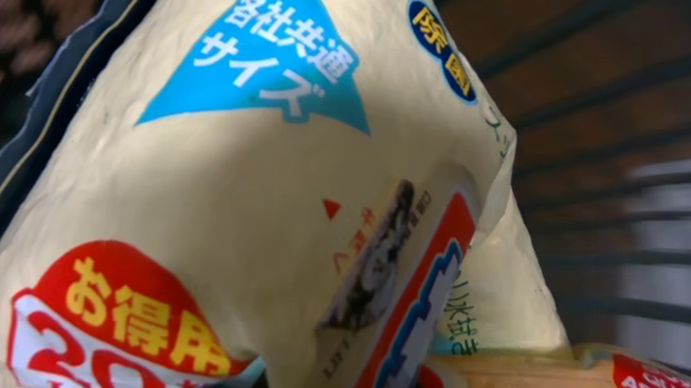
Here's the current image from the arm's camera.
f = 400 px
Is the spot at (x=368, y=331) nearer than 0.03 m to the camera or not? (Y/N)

N

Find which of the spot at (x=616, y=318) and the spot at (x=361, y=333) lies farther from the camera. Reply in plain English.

It's the spot at (x=616, y=318).

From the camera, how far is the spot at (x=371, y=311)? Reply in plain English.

The spot at (x=371, y=311) sits about 0.071 m away.

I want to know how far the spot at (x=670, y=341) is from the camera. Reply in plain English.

0.229 m.

